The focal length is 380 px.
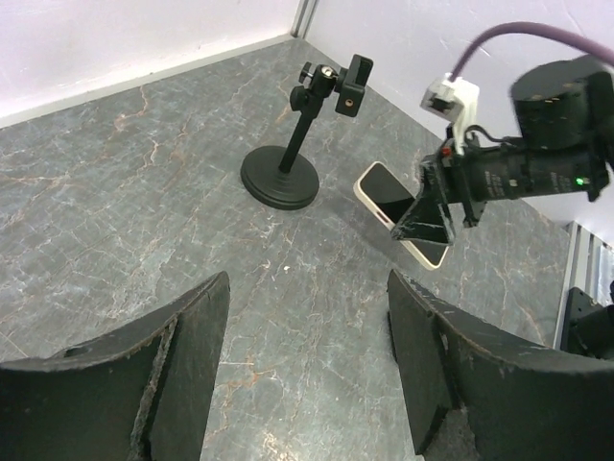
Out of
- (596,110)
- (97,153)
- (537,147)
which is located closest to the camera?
(596,110)

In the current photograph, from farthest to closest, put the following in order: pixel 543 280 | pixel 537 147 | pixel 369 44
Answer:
1. pixel 369 44
2. pixel 543 280
3. pixel 537 147

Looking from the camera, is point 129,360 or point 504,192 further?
point 504,192

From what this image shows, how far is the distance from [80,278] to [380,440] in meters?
0.335

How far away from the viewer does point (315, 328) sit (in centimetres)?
41.9

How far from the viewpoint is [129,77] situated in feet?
1.858

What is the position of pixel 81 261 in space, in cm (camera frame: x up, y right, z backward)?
(-3.0, -23.1, -37.2)

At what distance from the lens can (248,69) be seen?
26.81 inches

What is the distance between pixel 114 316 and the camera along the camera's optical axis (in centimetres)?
35.2

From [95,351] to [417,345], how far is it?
0.082 metres

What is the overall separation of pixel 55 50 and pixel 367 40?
58.2 centimetres

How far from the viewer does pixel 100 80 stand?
530 millimetres

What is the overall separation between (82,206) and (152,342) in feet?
1.295

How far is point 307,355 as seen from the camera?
1.302 feet

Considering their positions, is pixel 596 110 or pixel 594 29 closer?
pixel 596 110

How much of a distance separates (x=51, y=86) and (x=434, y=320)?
574 mm

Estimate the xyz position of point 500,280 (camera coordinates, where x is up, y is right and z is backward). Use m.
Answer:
(-0.076, 0.291, -0.578)

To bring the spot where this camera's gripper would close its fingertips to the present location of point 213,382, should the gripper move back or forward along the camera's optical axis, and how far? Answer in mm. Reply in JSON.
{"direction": "back", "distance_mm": 23}

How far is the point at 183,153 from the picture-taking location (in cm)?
50.6

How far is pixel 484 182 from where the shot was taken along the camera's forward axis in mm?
381

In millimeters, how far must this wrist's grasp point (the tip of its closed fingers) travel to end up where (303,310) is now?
288

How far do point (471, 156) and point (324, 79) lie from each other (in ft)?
0.576

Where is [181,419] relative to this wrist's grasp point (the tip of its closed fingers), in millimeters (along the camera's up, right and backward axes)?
(-29, -31, 55)

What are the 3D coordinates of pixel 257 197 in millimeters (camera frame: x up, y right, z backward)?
(46, -73, -498)

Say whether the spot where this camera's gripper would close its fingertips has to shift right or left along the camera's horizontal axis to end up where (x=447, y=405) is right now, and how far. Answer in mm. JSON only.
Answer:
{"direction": "right", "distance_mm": 32}

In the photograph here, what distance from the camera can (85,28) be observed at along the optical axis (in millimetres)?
471

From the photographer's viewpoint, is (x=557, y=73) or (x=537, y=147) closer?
(x=557, y=73)
